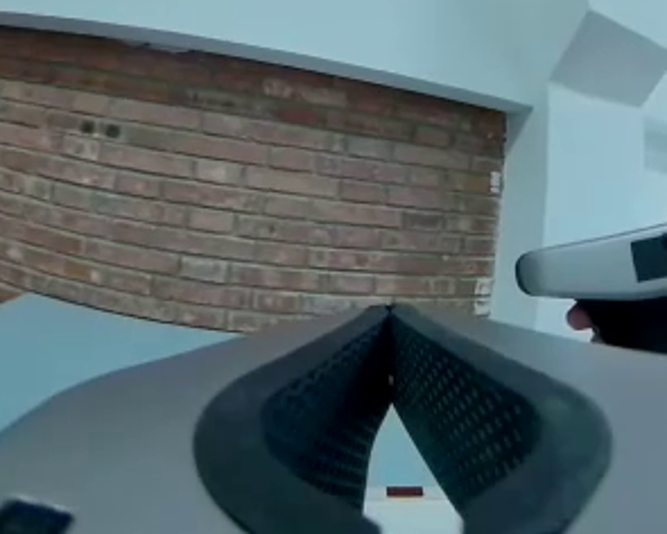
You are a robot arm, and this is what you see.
- point (473,89) observed depth: 0.71 m.
- depth separation point (249,14) to point (93,105): 0.12 m.
- depth of point (552,308): 0.80 m.
